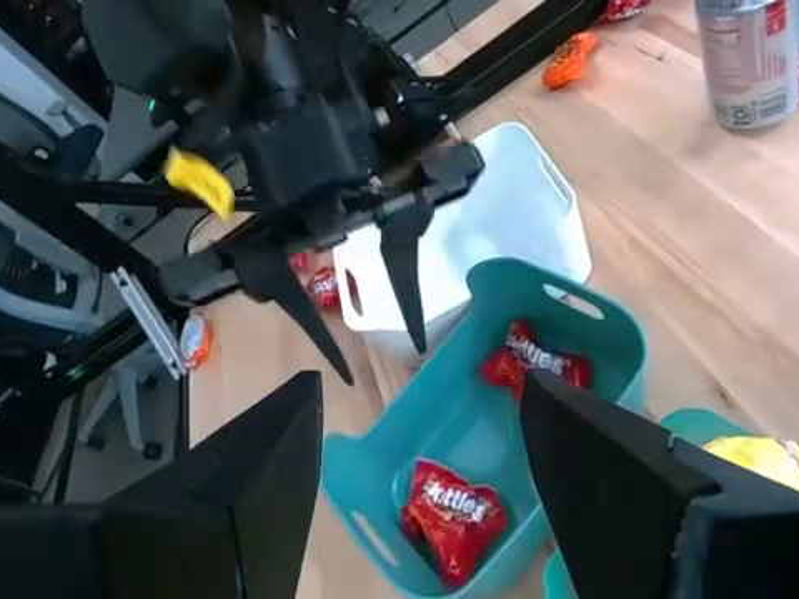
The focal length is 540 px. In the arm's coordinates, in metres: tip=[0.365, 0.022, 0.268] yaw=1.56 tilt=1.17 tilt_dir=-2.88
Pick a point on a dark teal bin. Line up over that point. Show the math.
Dark teal bin: pixel (503, 435)
Going straight down, the gripper lands: below the picture
Gap right in the picture ~ -0.072 m
Gap up in the picture ~ 0.130 m
Picture right, in the arm's axes = (cos(yaw), sin(yaw)) = (cos(1.56), sin(1.56)) = (0.011, 1.000)
Picture up, in the arm's axes = (-sin(yaw), cos(yaw)) = (-1.000, 0.011)
Move = gap right * picture right + gap up * picture up = -0.072 * (0.011, 1.000) + 0.130 * (-1.000, 0.011) = (-0.131, -0.071) m
Target = tip + move = (0.365, 0.022) + (-0.131, -0.071) = (0.234, -0.049) m
Distance to move = sqrt((-0.131)**2 + (-0.071)**2) = 0.149 m
Already lined up (within 0.02 m)? 0.149 >= 0.02, so no
